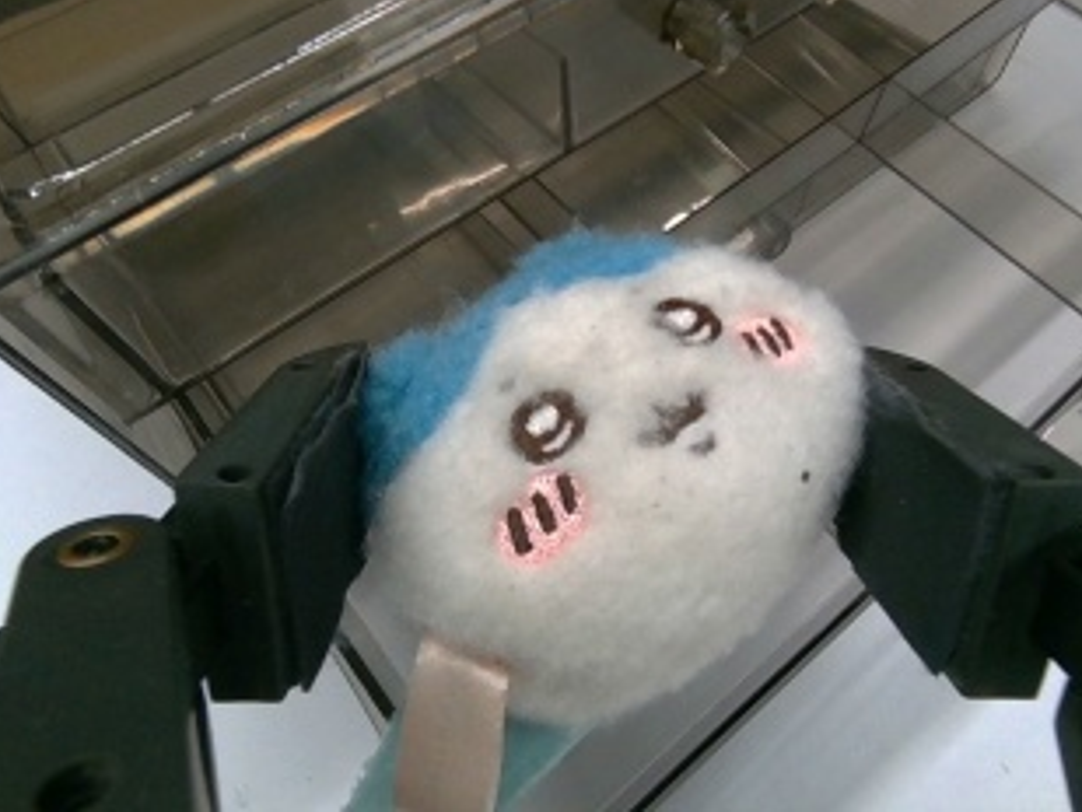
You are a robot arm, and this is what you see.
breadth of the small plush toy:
6.3 cm
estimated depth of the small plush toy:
8.3 cm
